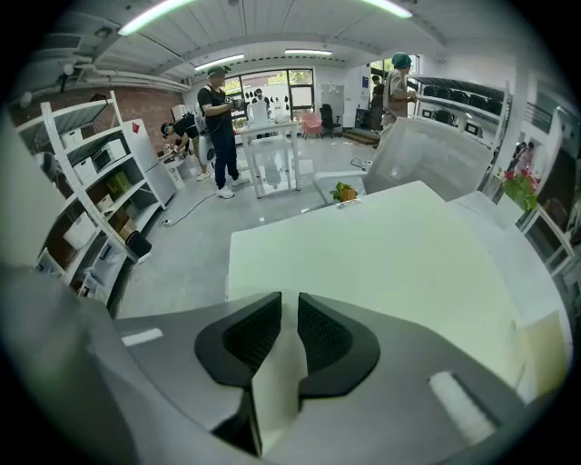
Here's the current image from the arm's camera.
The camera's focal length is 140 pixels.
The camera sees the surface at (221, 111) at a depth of 1.20 m.
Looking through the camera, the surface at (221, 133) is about 1.37 m away.
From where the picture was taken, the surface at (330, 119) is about 3.99 m away.
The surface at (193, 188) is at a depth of 2.27 m.
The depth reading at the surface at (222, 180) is 1.77 m.
